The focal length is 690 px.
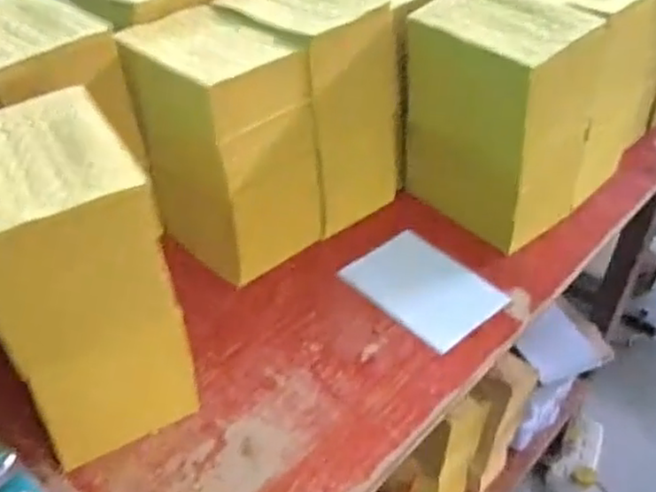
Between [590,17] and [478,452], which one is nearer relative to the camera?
[590,17]

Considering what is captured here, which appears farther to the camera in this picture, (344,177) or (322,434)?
(344,177)

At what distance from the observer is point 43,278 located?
1.511 feet

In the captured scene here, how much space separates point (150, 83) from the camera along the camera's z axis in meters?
0.638

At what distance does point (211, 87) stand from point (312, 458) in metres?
0.325

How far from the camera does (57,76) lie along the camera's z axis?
0.605 metres

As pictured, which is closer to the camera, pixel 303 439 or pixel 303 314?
pixel 303 439

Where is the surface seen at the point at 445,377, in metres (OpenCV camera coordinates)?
(0.109, 0.122, 0.635)

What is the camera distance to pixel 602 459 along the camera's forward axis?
59.07 inches

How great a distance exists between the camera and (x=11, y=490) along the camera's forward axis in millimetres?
450

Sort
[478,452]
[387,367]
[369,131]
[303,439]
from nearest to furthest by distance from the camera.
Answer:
[303,439] < [387,367] < [369,131] < [478,452]

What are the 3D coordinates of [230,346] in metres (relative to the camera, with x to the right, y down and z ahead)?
(-0.092, 0.095, 0.650)

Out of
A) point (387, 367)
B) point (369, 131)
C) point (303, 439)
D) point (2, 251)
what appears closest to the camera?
point (2, 251)

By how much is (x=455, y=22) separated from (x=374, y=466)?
0.434m

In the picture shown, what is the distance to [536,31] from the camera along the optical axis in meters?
0.662

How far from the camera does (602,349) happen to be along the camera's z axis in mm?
1083

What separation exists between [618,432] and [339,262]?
3.674 feet

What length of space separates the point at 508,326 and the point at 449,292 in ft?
0.226

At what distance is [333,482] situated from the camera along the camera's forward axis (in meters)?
0.551

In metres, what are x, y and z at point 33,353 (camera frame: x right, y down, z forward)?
(-0.208, 0.076, 0.487)

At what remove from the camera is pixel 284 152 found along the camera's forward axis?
690mm

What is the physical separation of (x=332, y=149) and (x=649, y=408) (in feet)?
4.109

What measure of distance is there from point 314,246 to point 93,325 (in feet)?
0.999
